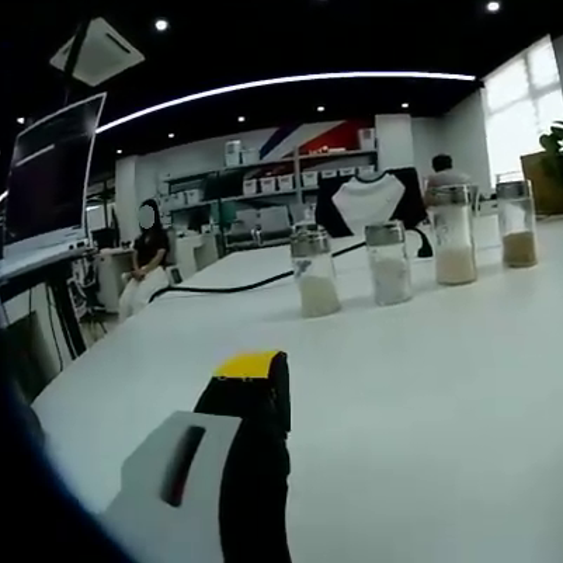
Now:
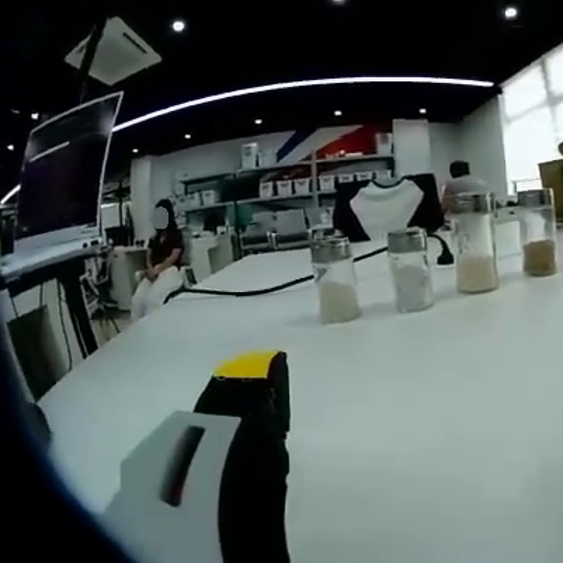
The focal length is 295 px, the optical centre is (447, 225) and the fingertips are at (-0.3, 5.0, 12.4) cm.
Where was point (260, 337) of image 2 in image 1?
[244, 333]
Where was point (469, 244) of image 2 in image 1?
[447, 237]
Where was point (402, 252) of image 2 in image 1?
[380, 245]
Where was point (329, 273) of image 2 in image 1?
[309, 268]
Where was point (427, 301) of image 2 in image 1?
[406, 293]
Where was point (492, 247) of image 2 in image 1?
[470, 239]
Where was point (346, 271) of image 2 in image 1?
[326, 265]
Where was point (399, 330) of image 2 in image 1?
[381, 323]
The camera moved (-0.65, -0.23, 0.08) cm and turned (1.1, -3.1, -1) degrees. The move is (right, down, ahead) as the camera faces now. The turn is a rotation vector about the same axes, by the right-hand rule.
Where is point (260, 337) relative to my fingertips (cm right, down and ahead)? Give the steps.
Same point in image 1: (244, 333)
Lens distortion: too large to triangulate
Depth: about 23.6 cm
Right of the camera: about -18.6 cm
Down from the camera: about 11.2 cm
From the fingertips = (right, down, depth) - fingertips = (-18.6, 11.2, 23.6) - (-0.3, 5.0, 12.4) = (-18.3, 6.2, 11.2) cm
Between the fingers? no
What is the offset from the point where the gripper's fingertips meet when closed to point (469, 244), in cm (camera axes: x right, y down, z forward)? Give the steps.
Same point in image 1: (447, 237)
Lens distortion: small
With the camera's turn undone = (447, 237) rotated by (-1.1, 3.1, 1) degrees = (463, 243)
Disparity in x = 463 - 469 = -6 px, too small to triangulate
Depth: about 34.5 cm
Right of the camera = (x - centre x) * depth / focal length = (469 - 447) * 34.5 / 295 = 2.6 cm
Down from the camera = (y - centre y) * depth / focal length = (244 - 225) * 34.5 / 295 = 2.2 cm
From the fingertips = (right, down, depth) - fingertips = (2.6, 2.2, 34.5) - (-0.3, 5.0, 12.4) = (2.9, -2.8, 22.1) cm
Between the fingers? no
